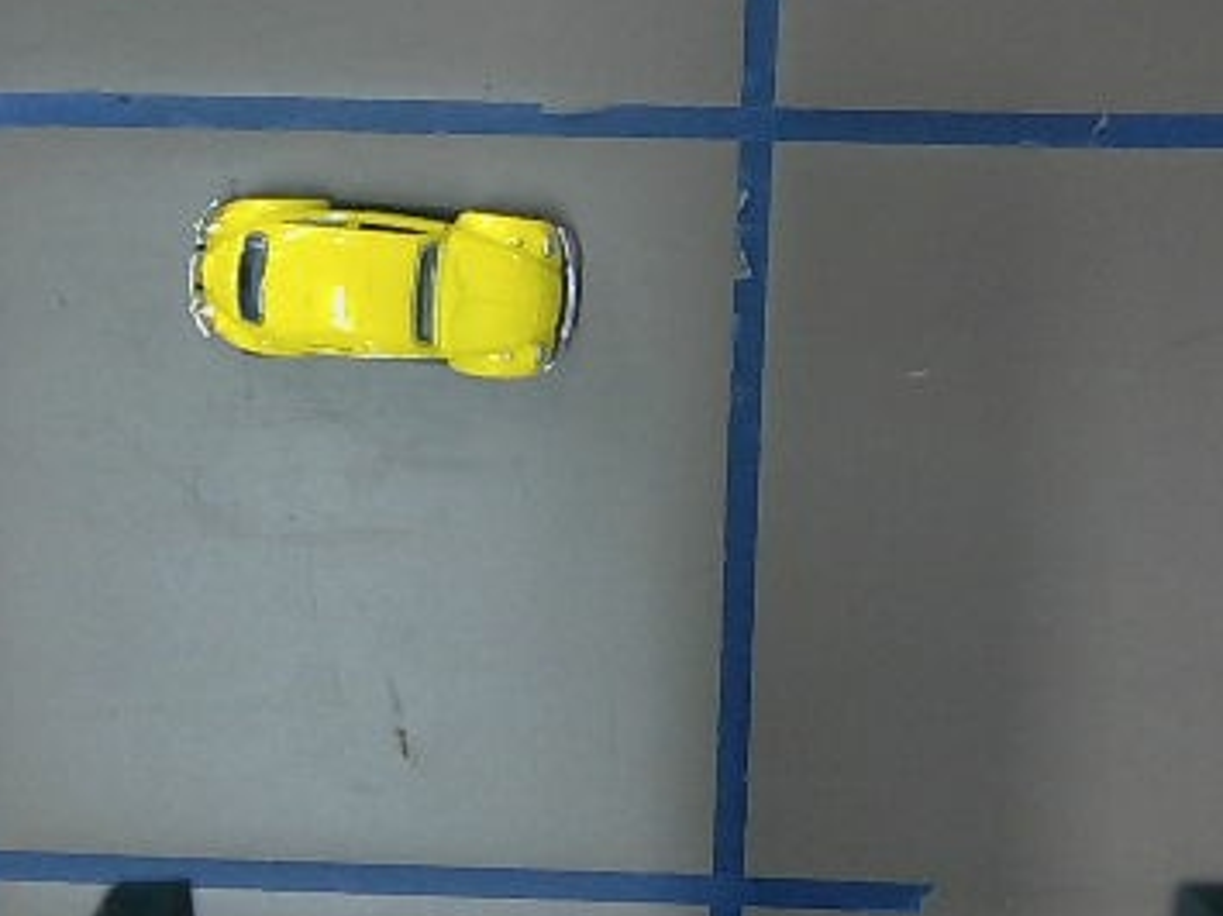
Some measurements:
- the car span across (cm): 4.5
